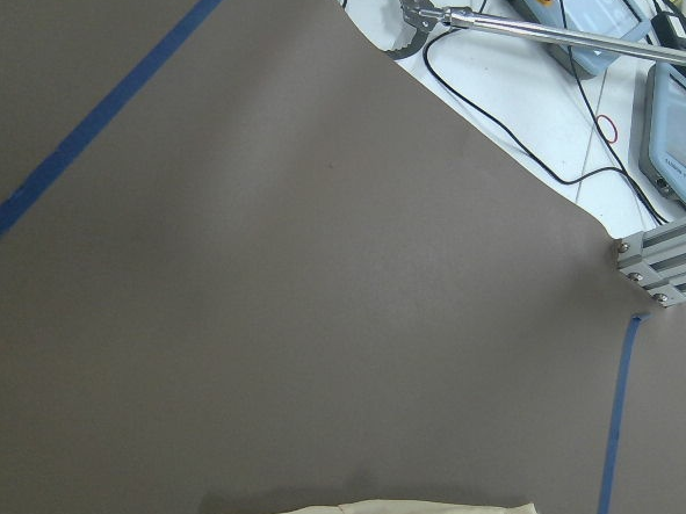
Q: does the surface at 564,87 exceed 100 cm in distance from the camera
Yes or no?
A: no
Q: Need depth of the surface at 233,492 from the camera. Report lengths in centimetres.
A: roughly 25.9 cm
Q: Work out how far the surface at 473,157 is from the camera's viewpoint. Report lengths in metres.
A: roughly 0.417 m
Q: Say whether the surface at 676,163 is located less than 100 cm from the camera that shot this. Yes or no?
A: yes
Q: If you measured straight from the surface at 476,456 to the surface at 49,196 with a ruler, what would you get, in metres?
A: roughly 0.279 m
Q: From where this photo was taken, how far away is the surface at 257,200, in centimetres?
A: roughly 31.8 cm
